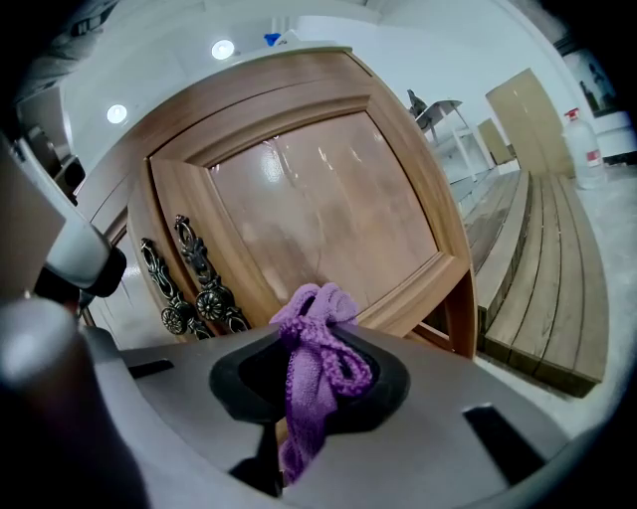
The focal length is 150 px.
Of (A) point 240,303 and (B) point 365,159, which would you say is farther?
(B) point 365,159

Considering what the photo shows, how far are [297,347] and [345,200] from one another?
0.374ft

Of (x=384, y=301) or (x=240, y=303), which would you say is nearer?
(x=240, y=303)

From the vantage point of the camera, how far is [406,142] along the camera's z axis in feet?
0.420

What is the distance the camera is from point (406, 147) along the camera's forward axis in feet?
0.423

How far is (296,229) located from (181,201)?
0.097 m

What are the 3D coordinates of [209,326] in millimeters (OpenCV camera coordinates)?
(-84, 62, 96)

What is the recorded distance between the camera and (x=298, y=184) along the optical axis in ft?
0.382

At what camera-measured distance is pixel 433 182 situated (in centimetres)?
13.3

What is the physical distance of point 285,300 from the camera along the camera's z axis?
0.116m

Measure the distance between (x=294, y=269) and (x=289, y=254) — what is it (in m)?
0.012

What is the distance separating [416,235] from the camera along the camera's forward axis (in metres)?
0.138

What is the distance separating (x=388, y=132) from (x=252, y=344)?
213 millimetres

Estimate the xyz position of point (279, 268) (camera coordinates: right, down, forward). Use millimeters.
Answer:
(-29, 16, 115)

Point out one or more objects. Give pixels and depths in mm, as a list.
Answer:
- ornate handles [207, 300]: 83 mm
- purple cloth [314, 370]: 64 mm

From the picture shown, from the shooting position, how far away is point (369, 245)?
129 millimetres

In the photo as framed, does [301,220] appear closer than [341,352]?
No

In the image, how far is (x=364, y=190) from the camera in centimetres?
12.7
